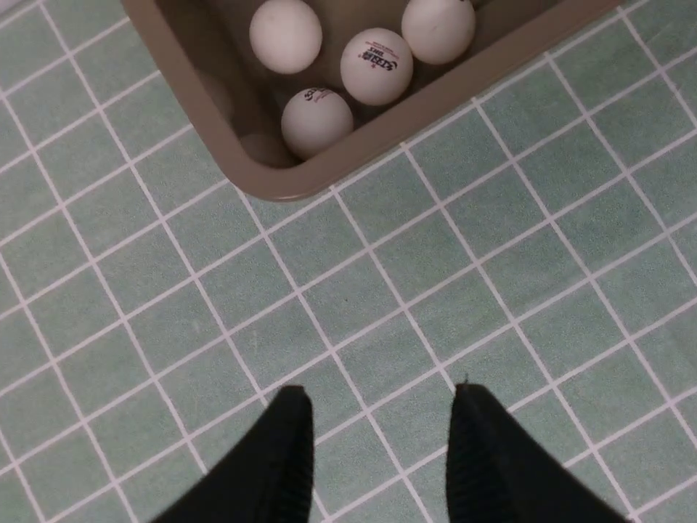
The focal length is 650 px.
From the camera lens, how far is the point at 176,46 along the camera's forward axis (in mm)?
302

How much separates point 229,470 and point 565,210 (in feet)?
1.037

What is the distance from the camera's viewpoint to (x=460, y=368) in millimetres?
362

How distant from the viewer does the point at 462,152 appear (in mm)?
375

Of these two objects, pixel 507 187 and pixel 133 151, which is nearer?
pixel 507 187

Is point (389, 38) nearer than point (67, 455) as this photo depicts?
Yes

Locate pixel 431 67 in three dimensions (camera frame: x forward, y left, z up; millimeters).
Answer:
(370, -47, 109)

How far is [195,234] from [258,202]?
41 millimetres

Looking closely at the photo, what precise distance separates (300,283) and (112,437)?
13.9cm

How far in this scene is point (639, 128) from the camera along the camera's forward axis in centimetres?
36.5

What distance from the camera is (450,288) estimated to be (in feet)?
1.205

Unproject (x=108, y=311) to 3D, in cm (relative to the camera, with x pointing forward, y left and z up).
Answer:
(38.8, 14.0, -3.0)

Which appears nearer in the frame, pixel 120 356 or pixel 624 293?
pixel 624 293

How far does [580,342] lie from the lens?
0.357 meters

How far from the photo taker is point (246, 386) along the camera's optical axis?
14.72 inches

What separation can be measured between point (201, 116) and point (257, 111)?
7.2 centimetres

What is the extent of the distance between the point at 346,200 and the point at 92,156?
156 millimetres

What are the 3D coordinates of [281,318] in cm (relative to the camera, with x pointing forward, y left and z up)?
(37.6, 3.8, -3.3)

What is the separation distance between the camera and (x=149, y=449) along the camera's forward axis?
1.233 ft

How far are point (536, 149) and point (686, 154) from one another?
0.265ft

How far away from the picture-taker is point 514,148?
1.220 ft
